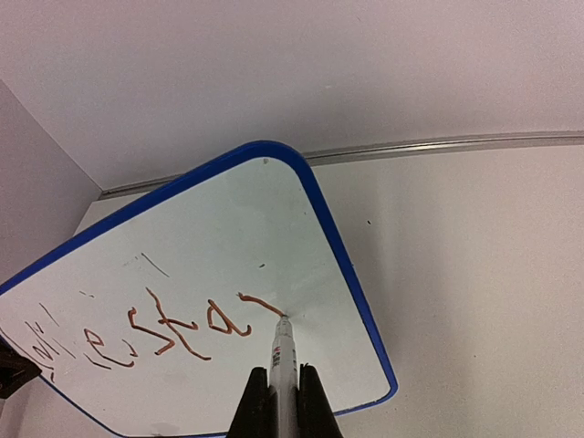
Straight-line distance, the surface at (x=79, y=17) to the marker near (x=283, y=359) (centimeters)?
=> 51.0
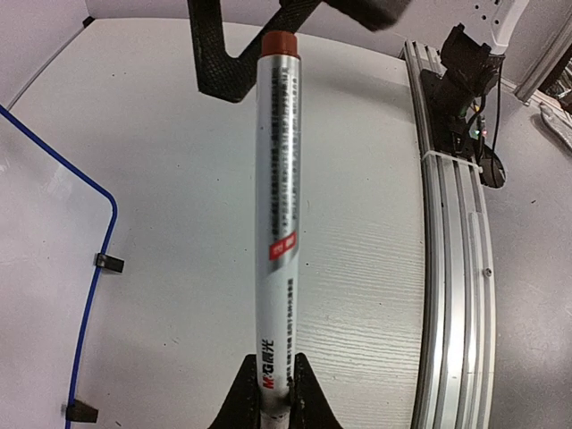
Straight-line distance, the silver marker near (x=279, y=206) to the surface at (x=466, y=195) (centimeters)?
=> 40.1
